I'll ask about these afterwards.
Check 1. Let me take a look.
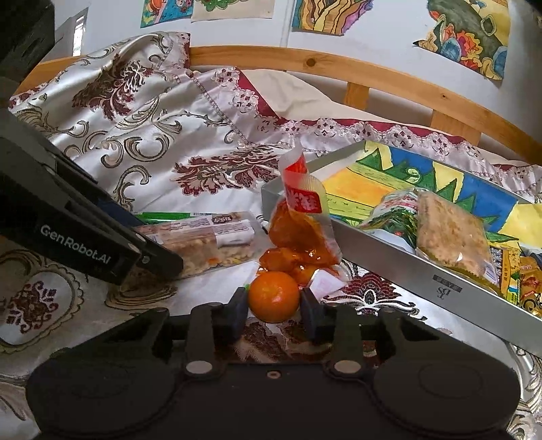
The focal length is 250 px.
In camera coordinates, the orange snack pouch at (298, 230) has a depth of 17cm.
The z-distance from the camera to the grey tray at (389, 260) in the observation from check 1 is 18cm.
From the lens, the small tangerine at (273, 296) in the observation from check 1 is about 13cm away.
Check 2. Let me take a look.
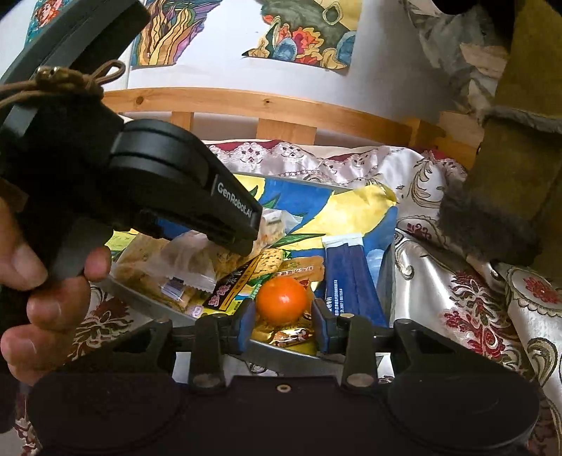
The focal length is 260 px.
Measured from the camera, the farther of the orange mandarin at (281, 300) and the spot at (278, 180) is the spot at (278, 180).
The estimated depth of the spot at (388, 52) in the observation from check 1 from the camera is 42cm.
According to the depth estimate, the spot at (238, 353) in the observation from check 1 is 12cm from the camera.
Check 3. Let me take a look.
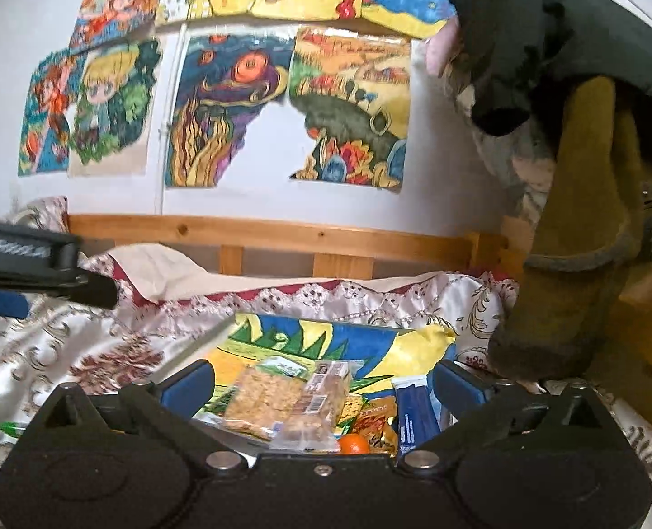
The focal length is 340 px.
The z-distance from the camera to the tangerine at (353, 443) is 27cm.
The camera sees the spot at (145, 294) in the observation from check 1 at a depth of 15cm.
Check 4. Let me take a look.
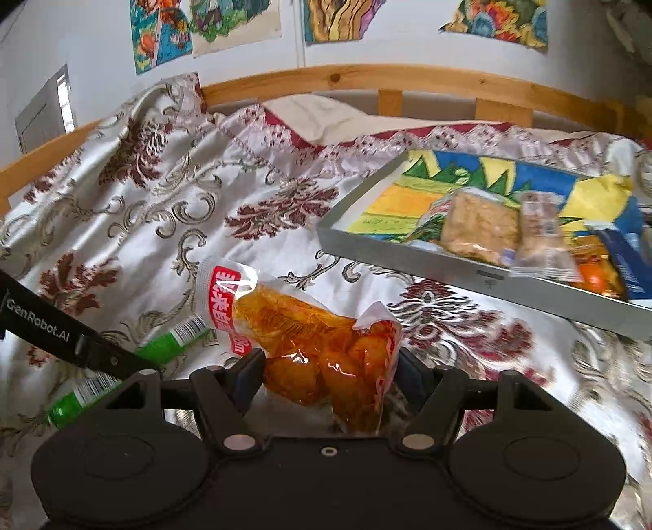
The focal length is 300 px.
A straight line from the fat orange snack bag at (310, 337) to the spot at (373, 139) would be 44cm long.
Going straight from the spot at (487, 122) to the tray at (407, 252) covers 34cm.
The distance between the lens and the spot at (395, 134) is 46cm.
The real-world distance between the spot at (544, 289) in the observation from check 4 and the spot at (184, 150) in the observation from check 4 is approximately 55cm.
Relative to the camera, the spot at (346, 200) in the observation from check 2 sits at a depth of 33cm.
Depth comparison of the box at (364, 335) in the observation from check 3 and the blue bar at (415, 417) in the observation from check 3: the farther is the box.
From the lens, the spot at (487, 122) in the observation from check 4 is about 41cm away.
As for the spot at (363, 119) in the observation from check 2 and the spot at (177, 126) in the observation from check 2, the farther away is the spot at (363, 119) in the observation from check 2.
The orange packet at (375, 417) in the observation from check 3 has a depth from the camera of 32cm.
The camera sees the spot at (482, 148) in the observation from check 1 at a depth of 38cm.
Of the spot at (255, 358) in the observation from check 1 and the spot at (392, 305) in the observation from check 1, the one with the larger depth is the spot at (392, 305) in the observation from check 1.
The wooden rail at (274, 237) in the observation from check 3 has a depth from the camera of 66cm.
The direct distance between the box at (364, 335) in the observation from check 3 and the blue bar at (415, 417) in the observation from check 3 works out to 19cm.
